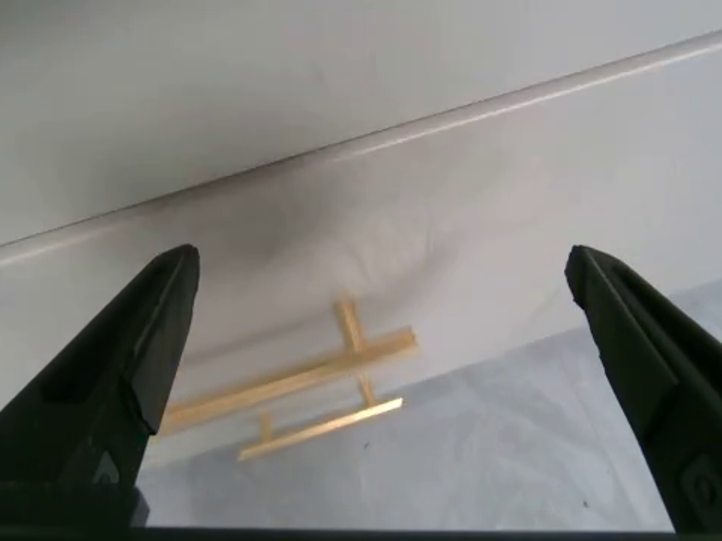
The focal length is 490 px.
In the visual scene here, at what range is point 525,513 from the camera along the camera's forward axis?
61.2 centimetres

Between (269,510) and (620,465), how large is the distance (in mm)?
455

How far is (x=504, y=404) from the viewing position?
65.9cm

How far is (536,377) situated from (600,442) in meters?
0.111

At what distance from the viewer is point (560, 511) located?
611 millimetres

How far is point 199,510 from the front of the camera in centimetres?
63.2

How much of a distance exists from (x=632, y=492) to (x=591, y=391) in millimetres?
128

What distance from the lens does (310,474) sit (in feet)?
2.109

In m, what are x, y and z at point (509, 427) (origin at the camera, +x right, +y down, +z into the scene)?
(0.196, 0.208, 0.648)

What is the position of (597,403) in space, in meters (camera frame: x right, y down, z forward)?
(0.316, 0.178, 0.654)

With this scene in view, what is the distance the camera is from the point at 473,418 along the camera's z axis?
2.148 feet

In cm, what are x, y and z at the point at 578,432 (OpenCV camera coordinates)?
(28.5, 21.3, 64.3)

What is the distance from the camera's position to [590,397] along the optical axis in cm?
65.7

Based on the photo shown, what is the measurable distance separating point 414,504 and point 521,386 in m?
0.210

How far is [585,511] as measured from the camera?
0.609 metres

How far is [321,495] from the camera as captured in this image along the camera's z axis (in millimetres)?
633
